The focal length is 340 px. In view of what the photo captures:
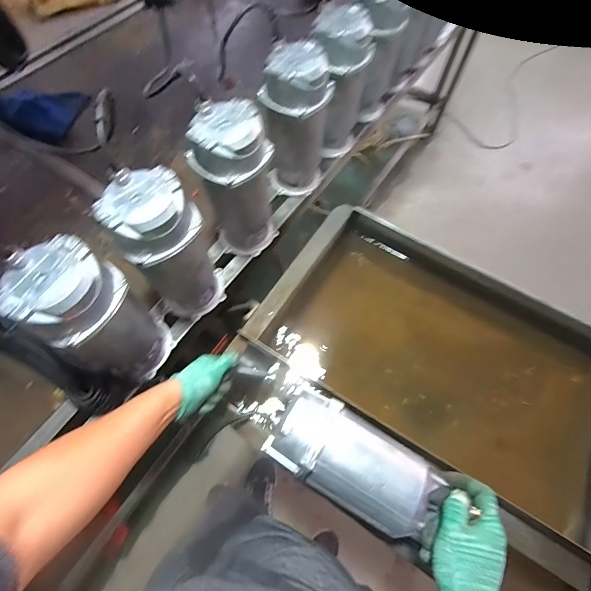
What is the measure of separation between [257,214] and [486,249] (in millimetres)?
1829

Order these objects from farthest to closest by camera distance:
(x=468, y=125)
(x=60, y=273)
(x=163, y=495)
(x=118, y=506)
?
(x=468, y=125)
(x=163, y=495)
(x=118, y=506)
(x=60, y=273)

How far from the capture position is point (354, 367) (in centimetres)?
87.6

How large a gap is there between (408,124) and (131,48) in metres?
1.733

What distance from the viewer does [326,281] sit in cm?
91.1

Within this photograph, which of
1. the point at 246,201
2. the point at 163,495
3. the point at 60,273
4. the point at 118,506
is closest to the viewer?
the point at 60,273

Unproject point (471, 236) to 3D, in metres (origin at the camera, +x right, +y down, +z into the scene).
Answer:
(1.045, -0.349, 2.023)

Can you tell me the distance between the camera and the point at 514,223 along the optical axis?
6.712ft

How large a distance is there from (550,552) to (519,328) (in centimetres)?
44.8

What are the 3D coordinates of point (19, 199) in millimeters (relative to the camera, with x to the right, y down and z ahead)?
(-739, -257, 913)

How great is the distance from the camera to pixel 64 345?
1.483 feet

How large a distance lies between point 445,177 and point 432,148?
0.280m

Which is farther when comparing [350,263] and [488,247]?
[488,247]

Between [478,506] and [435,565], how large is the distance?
8.5 centimetres

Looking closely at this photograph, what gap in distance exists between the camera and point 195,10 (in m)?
1.340

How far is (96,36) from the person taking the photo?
121.5cm

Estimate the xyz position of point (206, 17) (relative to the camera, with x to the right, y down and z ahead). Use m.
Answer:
(-0.352, -1.094, 1.337)

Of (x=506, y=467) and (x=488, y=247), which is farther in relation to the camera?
(x=488, y=247)

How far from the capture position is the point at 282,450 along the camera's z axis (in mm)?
516

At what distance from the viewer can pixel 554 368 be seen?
827 millimetres

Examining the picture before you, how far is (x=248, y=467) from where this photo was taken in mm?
1356

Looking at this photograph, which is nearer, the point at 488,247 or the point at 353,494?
the point at 353,494

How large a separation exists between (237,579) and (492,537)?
28.5cm
